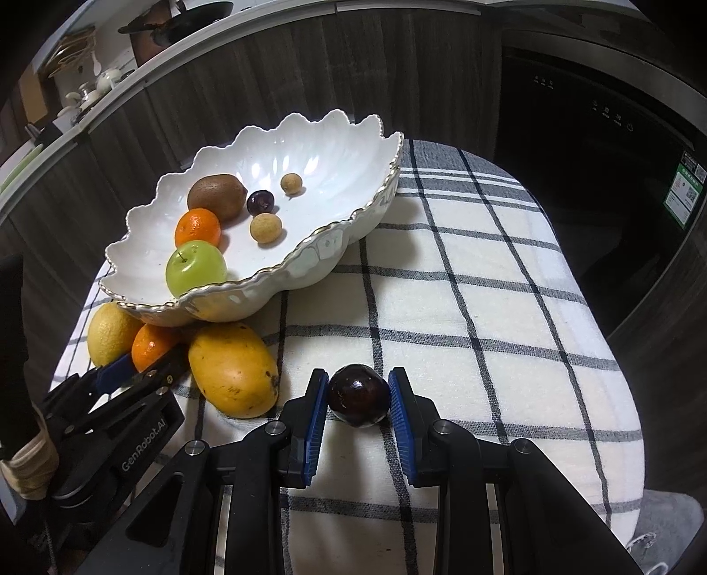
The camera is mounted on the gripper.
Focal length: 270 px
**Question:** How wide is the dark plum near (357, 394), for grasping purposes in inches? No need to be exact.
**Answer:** It's about 1 inch across.

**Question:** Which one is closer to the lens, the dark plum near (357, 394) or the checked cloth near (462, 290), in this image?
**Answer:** Going with the dark plum.

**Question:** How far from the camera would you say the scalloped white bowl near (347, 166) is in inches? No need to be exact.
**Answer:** About 10 inches.

